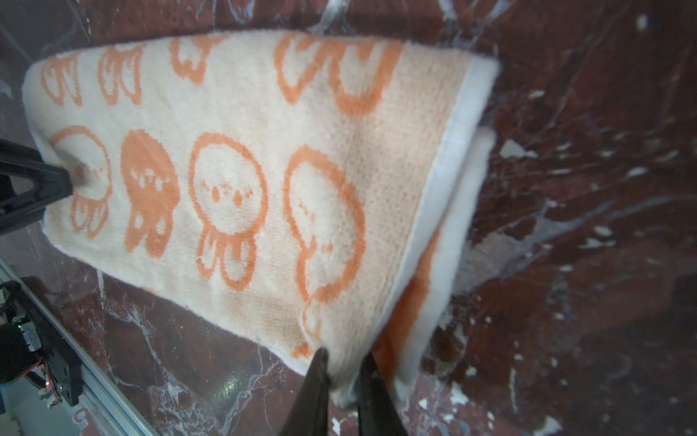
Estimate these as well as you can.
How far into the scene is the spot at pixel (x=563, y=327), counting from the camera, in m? It's roughly 0.078 m from the lens.
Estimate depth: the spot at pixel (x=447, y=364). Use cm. 9.6 cm, roughly.
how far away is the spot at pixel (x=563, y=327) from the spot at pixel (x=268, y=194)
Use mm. Best guess: 110 mm.
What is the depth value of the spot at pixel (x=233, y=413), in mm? About 167 mm from the camera.
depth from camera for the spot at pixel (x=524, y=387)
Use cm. Somewhere near 8.6 cm.
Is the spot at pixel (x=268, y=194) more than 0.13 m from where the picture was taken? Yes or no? No
